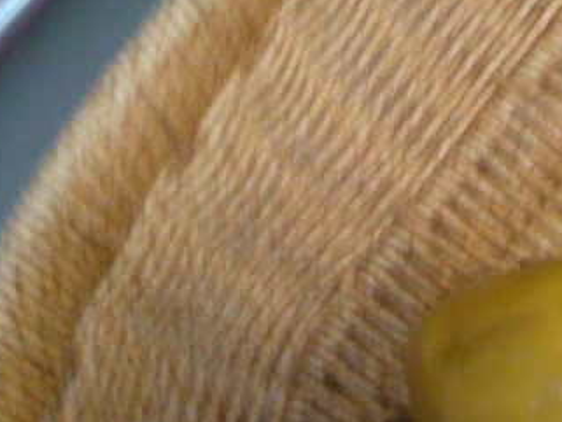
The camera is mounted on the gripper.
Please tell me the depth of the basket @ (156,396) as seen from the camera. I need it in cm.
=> 23.3 cm
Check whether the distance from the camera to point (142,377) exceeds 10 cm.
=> yes
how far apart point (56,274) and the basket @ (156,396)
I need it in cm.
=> 3.9 cm
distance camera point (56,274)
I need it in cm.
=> 21.1 cm
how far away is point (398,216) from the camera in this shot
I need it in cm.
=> 24.9 cm
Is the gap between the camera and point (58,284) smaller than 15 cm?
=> no
